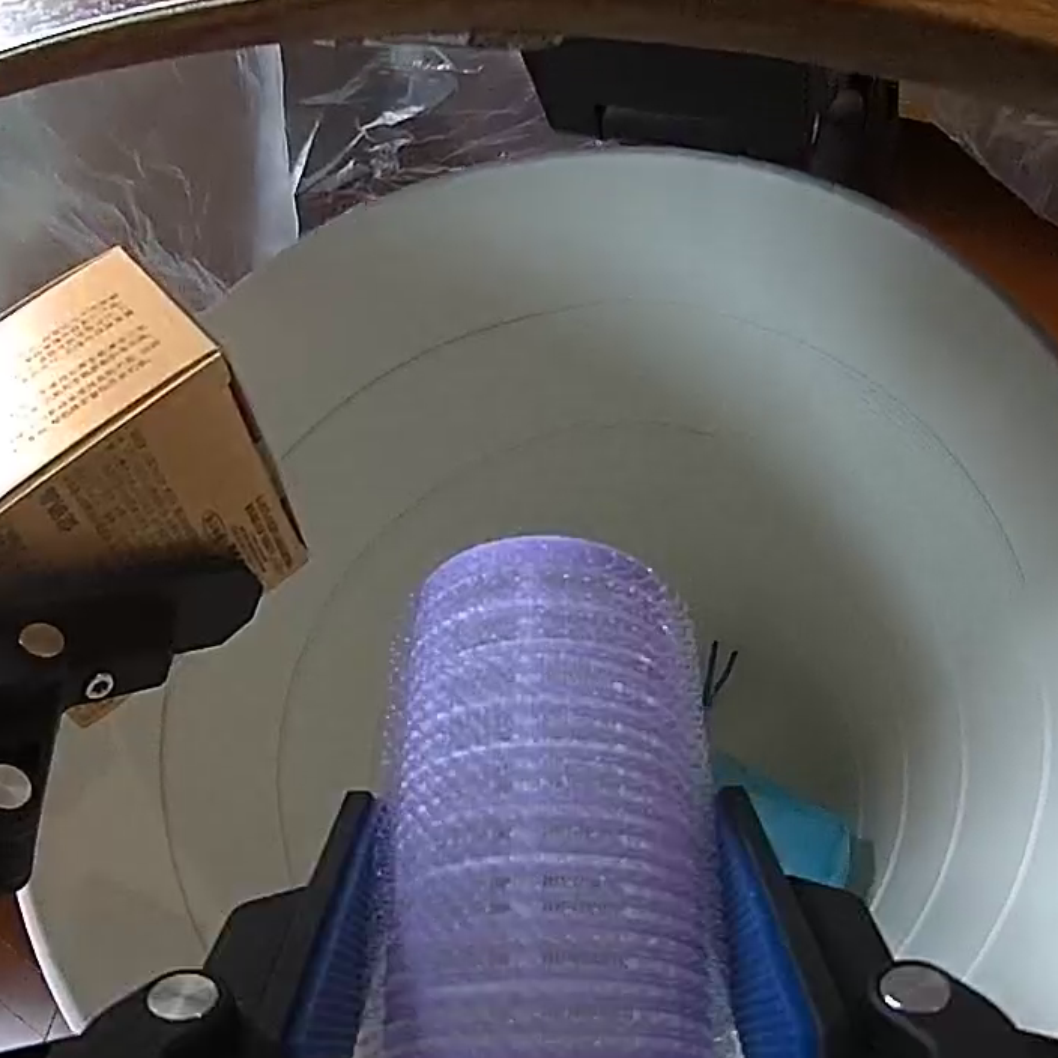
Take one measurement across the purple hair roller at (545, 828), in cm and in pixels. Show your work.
Actual span ≈ 4.0 cm
Endpoints: (386, 828), (716, 828)
Span in the image = 716 - 386 = 330 px
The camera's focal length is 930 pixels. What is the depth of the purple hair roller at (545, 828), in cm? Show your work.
Distance = focal length × actual span / span in the image = 930 × 4.0 / 330 = 11.3 cm
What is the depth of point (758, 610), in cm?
35.5
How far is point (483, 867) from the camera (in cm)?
9.9
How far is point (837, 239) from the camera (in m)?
0.213
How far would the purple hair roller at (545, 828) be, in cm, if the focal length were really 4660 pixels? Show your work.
Distance = focal length × actual span / span in the image = 4660 × 4.0 / 330 = 56.5 cm
